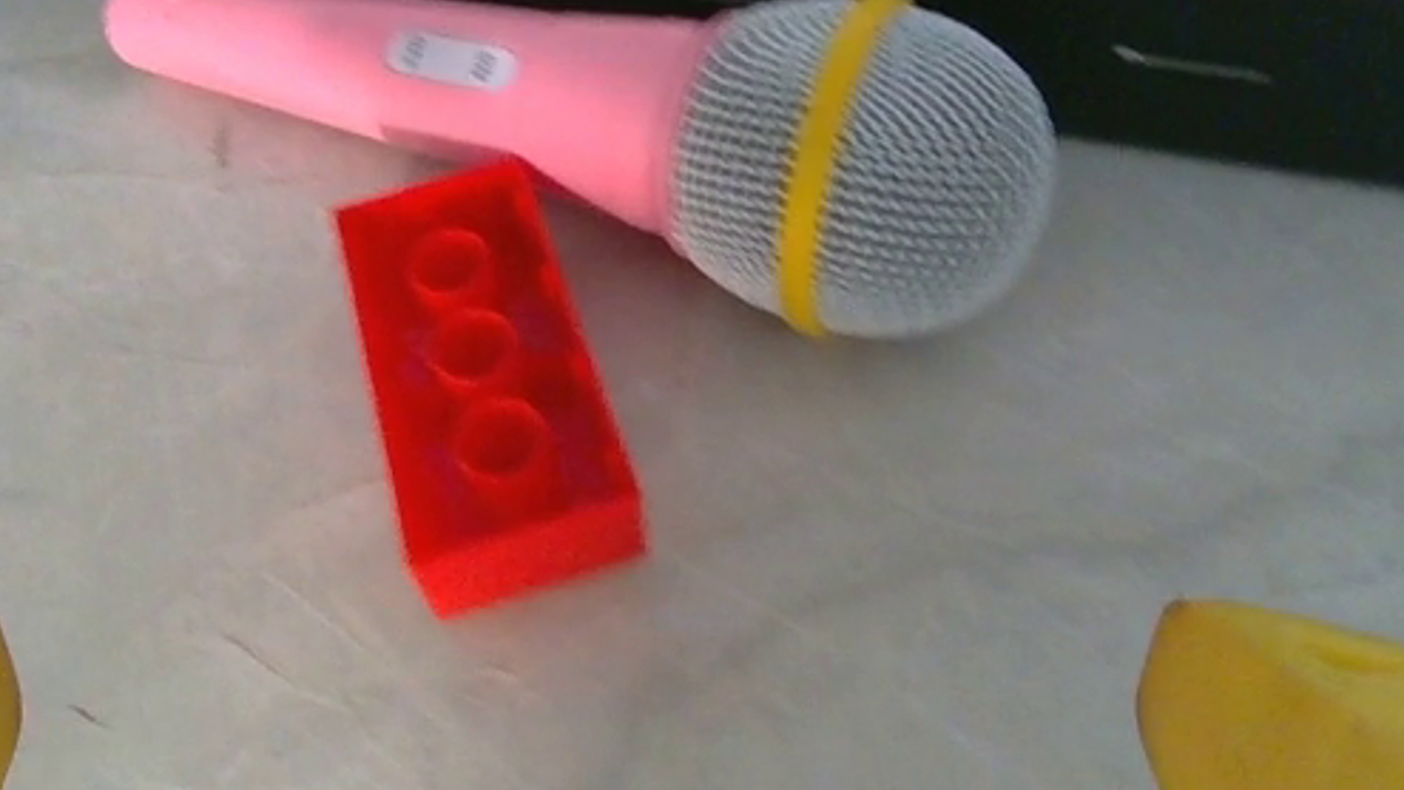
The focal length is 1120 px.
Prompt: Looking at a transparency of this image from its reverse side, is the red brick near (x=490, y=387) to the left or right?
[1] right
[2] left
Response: [1] right

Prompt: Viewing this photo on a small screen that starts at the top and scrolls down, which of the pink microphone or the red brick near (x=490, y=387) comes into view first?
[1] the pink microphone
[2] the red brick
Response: [1] the pink microphone

